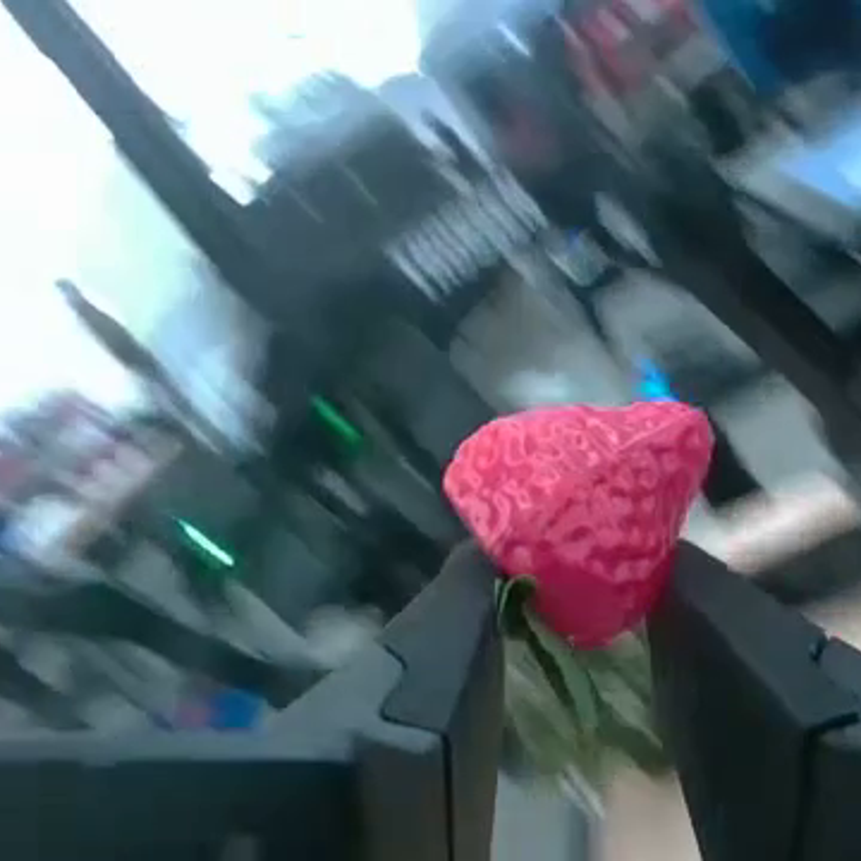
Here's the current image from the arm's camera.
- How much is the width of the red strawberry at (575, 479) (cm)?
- 3.3cm
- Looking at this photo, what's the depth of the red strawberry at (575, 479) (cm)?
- 9.5cm
